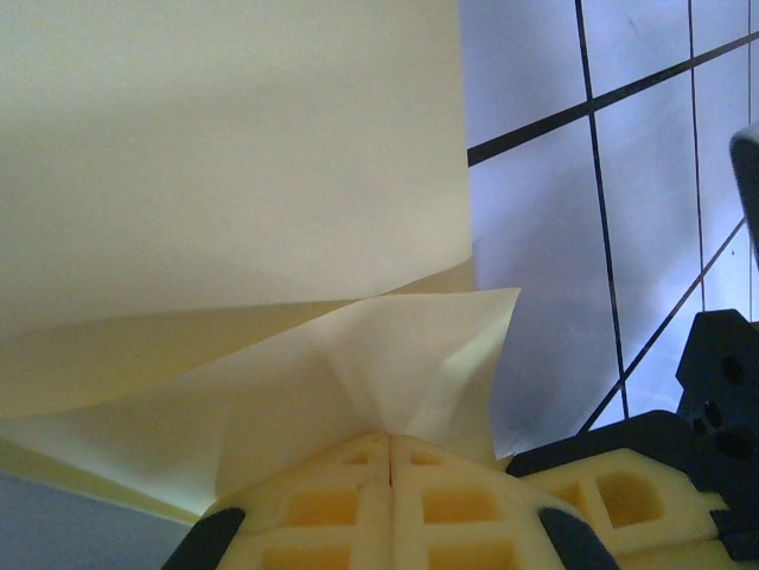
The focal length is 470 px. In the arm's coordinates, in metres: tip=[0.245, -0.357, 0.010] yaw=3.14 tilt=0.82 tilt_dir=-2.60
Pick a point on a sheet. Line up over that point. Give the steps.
Sheet: at (356, 356)
Spot straight below the gripper: (376, 455)
Gap right in the image ≈ -0.005 m
Gap up in the image ≈ 0.022 m
Image right, in the arm's axes = (cos(yaw), sin(yaw)) = (cos(3.14), sin(3.14)) = (-1.000, 0.002)
Image up, in the arm's axes = (-sin(yaw), cos(yaw)) = (-0.002, -1.000)
Move = gap right × image right + gap up × image up = -0.005 × (-1.000, 0.002) + 0.022 × (-0.002, -1.000) = (0.005, -0.022) m
New position = tip + move = (0.245, -0.357) + (0.005, -0.022) = (0.250, -0.379) m
Distance to move = √(0.005² + (-0.022)²) = 0.023 m
Lined up to begin with (within 0.02 m)? 0.023 ≥ 0.02, so no
